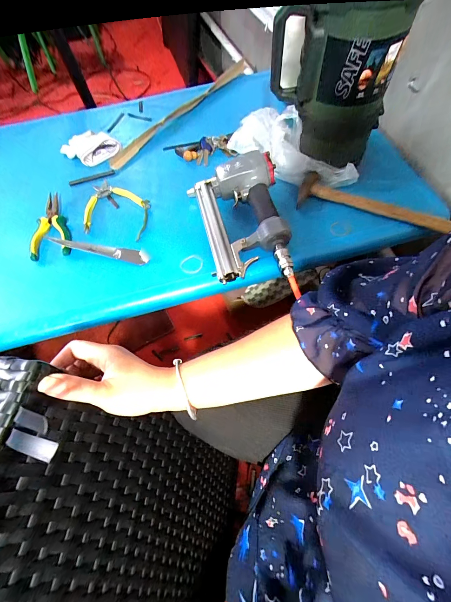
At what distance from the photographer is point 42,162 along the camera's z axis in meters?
0.611

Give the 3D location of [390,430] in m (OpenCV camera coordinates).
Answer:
(0.111, 0.087, 0.184)

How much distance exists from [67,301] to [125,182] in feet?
0.943

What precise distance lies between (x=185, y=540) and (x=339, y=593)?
388 mm

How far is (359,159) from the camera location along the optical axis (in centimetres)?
55.8

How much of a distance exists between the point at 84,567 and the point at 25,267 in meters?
0.456

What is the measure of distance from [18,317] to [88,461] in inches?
12.12

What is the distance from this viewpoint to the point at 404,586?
150mm

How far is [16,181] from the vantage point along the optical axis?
0.581 m

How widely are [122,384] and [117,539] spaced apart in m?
0.197

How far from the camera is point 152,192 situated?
57.4 cm

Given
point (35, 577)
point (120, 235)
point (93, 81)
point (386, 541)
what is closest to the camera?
point (386, 541)

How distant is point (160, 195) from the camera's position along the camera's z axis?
572mm

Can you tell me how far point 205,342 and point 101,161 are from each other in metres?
0.623

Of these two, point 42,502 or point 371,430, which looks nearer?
point 371,430

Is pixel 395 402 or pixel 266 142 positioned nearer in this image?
pixel 395 402

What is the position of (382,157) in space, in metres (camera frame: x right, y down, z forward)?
(0.320, -0.293, 0.556)

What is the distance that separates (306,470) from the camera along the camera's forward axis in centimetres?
31.9

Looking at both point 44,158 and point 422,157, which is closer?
point 422,157

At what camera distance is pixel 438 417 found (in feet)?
0.533

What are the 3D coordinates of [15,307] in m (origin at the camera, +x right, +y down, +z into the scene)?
(-0.359, 0.011, 0.466)

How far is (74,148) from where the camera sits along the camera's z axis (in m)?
0.622

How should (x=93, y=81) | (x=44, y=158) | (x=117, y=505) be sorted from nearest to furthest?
(x=117, y=505) < (x=44, y=158) < (x=93, y=81)
